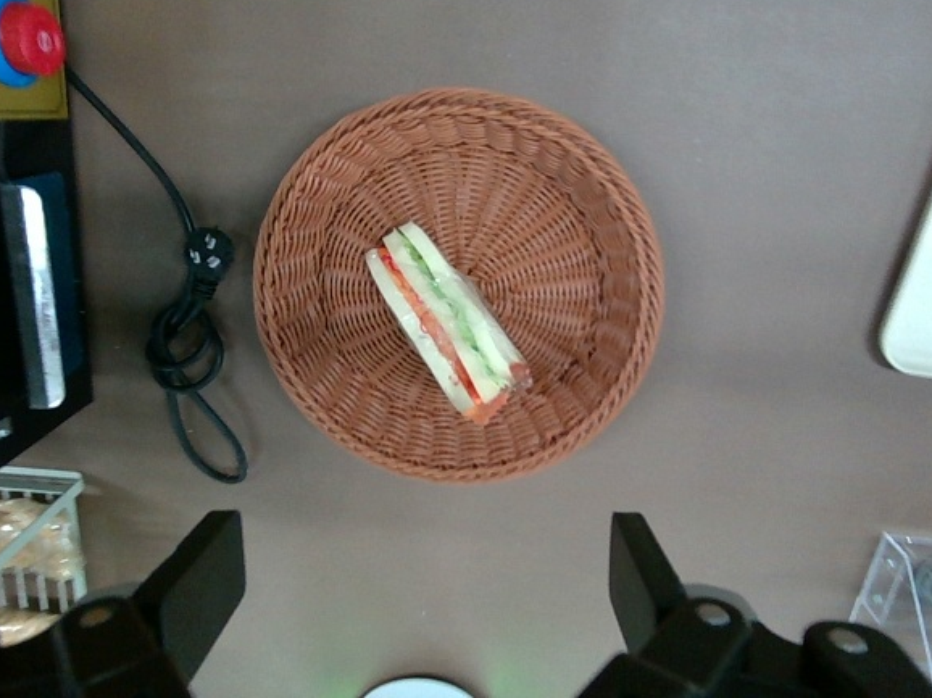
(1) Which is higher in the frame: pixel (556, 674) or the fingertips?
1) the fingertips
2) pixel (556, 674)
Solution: 1
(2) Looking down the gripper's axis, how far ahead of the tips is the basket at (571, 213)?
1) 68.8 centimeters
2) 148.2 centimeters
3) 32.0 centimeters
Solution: 3
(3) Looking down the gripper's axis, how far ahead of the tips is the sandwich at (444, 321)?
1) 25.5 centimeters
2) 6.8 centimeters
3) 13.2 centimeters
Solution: 1
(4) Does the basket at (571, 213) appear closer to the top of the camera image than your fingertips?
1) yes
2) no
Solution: 1
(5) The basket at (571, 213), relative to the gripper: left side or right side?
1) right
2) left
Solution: 1
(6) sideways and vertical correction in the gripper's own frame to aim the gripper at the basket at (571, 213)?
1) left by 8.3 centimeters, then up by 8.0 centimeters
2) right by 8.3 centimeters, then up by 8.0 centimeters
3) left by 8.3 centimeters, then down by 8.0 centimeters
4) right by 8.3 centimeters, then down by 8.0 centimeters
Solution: 2
